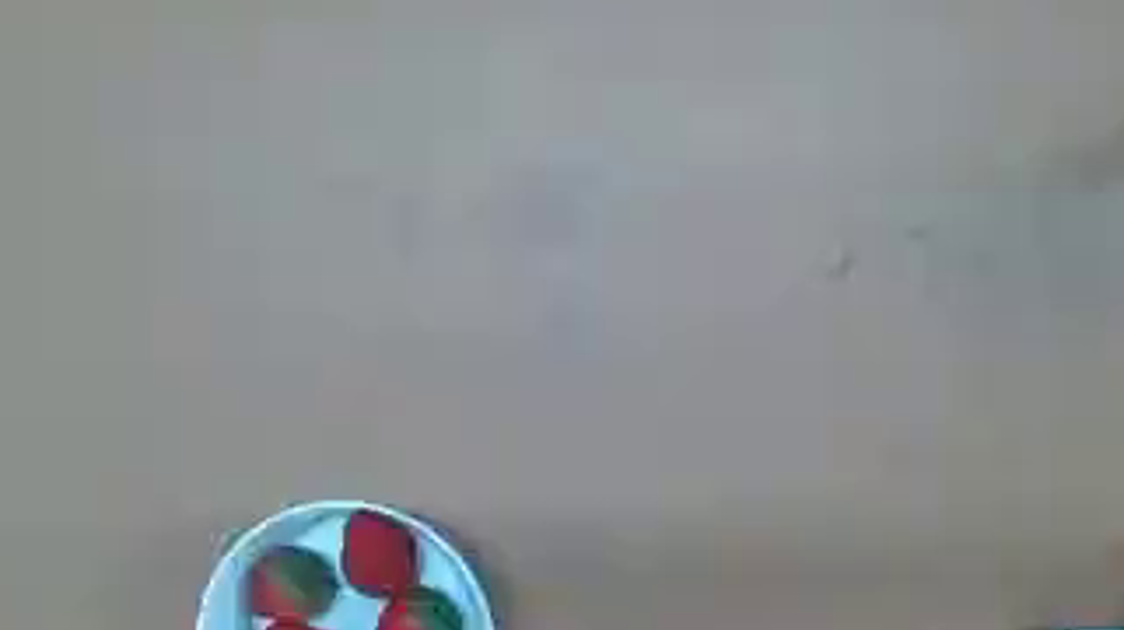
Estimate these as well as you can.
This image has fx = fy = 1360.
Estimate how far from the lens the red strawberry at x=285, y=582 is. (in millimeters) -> about 548 mm
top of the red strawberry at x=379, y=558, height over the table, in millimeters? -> about 33 mm
